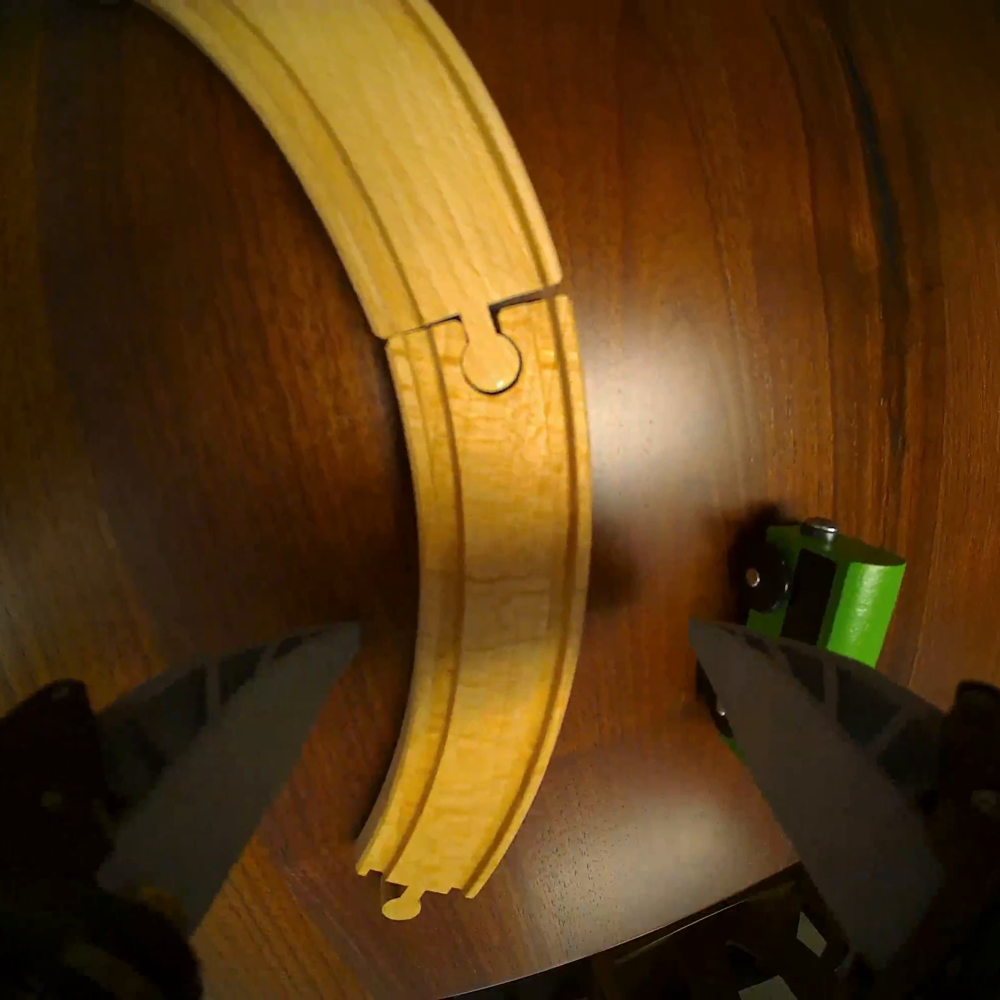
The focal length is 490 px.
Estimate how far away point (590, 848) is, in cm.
15.7
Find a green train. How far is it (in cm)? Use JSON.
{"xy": [838, 594], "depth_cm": 10.9}
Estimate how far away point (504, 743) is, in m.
0.123
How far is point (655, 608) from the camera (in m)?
0.138
